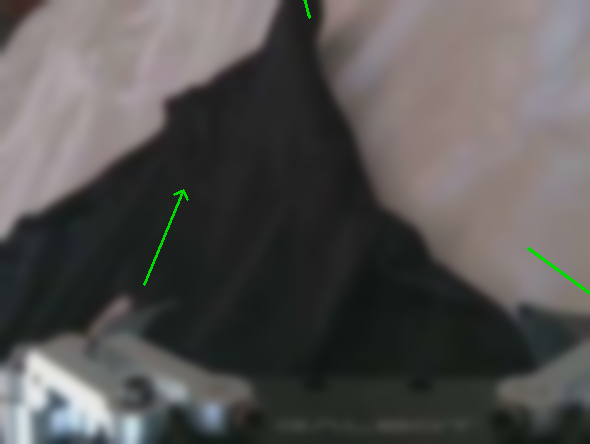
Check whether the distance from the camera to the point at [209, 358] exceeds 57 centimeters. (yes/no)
No

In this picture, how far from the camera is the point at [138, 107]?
Around 61.1 centimeters.

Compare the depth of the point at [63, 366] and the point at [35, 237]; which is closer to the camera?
Pretty sure it's the point at [63, 366].

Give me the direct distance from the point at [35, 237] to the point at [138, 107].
I get 14.3 centimeters.

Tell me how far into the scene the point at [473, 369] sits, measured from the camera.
22.5 centimeters from the camera.

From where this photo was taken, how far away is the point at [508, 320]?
Looks like 22.8 centimeters.

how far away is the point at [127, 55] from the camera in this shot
It's roughly 73.9 centimeters from the lens.

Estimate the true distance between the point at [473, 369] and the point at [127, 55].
Approximately 60.4 centimeters.

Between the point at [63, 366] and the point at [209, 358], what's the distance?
Estimated: 17.4 centimeters.

